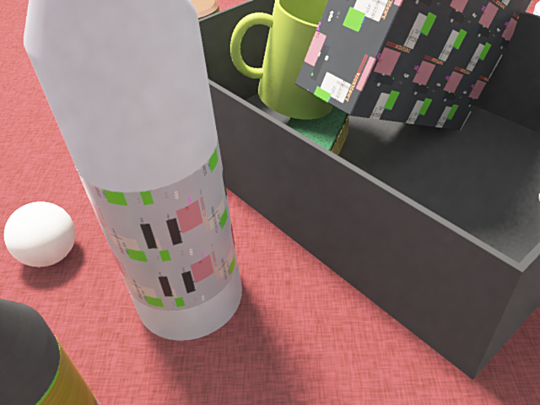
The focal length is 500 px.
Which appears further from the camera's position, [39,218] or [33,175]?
[33,175]

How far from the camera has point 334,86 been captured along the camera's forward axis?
39.3cm

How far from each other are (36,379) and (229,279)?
0.519 ft

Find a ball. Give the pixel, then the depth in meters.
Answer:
(40, 234), 0.411 meters

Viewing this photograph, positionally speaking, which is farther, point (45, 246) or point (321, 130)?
point (321, 130)

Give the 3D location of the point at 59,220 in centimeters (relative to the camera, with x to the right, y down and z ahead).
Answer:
(-17.9, 1.5, 42.4)

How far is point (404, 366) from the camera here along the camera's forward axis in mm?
357

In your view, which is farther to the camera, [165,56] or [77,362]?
[77,362]

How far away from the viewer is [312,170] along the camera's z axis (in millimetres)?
371

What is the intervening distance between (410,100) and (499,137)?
0.162m

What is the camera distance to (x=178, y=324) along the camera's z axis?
36.9 cm

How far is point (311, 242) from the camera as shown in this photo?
0.428 meters

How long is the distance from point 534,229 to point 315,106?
0.761 feet

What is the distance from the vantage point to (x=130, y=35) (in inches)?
8.82

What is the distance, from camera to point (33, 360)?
0.771 feet

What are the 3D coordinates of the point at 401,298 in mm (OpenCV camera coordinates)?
(96, 70, 365)

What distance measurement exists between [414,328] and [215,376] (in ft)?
0.496

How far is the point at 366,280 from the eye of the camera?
1.278 feet
